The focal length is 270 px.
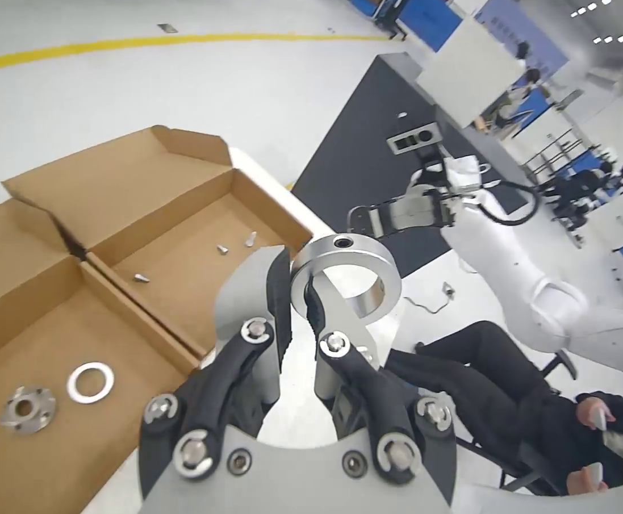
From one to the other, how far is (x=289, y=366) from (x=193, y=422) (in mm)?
430

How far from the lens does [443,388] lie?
102.9cm

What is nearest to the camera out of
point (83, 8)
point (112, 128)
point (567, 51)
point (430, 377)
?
point (430, 377)

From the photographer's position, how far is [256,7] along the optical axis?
318.0cm

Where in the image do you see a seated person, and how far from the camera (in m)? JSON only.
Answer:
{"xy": [510, 379], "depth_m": 1.076}

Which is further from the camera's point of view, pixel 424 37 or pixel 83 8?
pixel 424 37

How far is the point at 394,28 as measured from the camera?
5587 millimetres

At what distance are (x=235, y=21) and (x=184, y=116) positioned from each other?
1.81 meters

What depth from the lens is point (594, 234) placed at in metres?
5.11

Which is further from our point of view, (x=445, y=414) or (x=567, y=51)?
(x=567, y=51)

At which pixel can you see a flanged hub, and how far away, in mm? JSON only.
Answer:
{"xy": [28, 408], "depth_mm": 270}

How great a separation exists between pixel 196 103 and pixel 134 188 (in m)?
1.72

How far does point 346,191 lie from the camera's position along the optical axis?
125.4cm

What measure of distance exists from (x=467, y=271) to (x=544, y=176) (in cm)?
422.5

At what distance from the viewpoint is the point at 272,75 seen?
8.423 feet

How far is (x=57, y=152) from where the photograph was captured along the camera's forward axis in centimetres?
116.3

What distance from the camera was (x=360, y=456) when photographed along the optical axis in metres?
0.06

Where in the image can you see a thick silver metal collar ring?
(348, 274)

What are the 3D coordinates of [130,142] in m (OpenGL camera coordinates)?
(-0.394, 0.251, -0.572)

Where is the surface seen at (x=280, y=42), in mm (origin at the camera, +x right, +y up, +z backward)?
(-341, 2348, -3000)

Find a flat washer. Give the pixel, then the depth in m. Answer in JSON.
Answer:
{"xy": [91, 383], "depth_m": 0.313}
